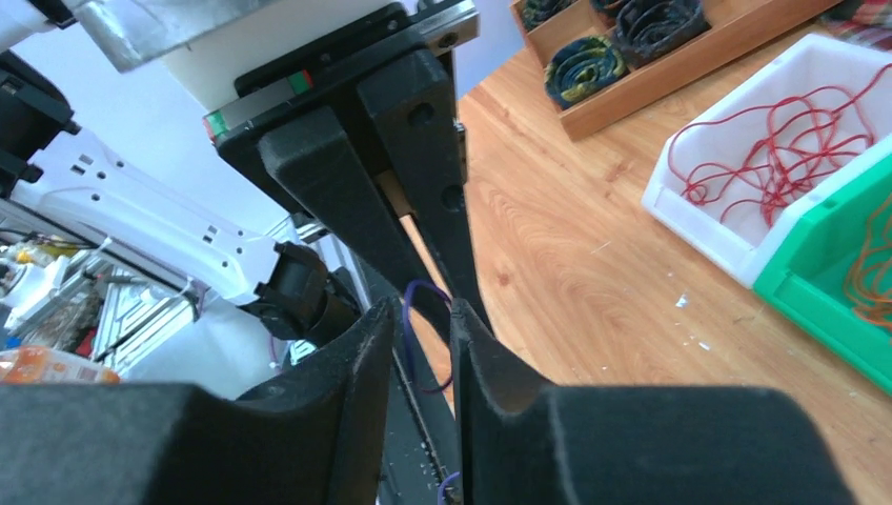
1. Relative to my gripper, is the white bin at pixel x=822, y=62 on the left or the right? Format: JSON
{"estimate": "right"}
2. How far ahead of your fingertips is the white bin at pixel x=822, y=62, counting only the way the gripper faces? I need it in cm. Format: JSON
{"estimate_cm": 27}
